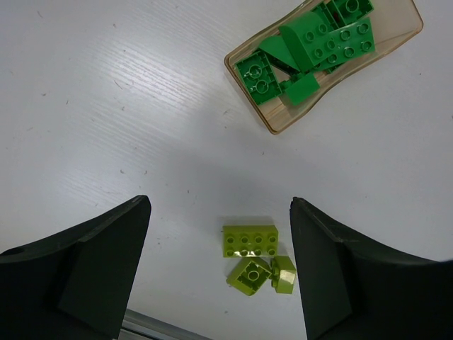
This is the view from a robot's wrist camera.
Operator: Camera view: the smaller lime brick at x=248, y=278 left or right of the gripper? Use a full sentence.
Robot: With respect to the fingers, the smaller lime brick at x=248, y=278 is located on the right.
Operator: Camera view: the tan container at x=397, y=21 left or right of the gripper? Use a full sentence.
Robot: With respect to the fingers, the tan container is located on the right.
Operator: How far ahead, along the approach direction, is the tan container from the gripper fingers? In m, please. Use a full sentence.
Robot: Only counting the approach direction, the tan container is forward of the fingertip plane by 0.209m.
Operator: Along the line the hand is pointing, how far ahead of the fingertips does the smaller lime brick at x=248, y=278 lie? In m, please. Use a full sentence.
Robot: The axial distance from the jaws to the smaller lime brick at x=248, y=278 is 0.032m.
